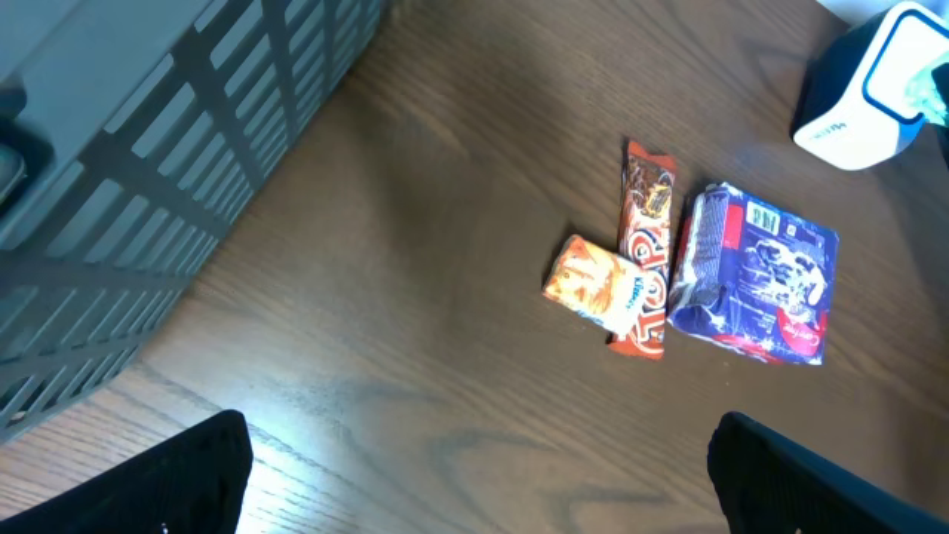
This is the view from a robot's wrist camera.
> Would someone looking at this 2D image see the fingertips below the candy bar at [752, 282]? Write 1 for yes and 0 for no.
1.
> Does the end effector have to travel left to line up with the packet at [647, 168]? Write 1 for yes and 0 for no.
0
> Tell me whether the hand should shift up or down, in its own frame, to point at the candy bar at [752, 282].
Down.
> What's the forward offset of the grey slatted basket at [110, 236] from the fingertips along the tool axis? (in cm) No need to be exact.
~9 cm.
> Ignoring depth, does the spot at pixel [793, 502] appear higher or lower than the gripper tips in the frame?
Lower.
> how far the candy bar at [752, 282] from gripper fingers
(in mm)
~356 mm.
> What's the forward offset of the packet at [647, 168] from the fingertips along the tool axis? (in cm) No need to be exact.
~33 cm.
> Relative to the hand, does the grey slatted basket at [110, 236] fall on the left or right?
Left.
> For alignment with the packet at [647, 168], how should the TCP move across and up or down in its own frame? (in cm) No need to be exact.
14 cm right, 3 cm down.
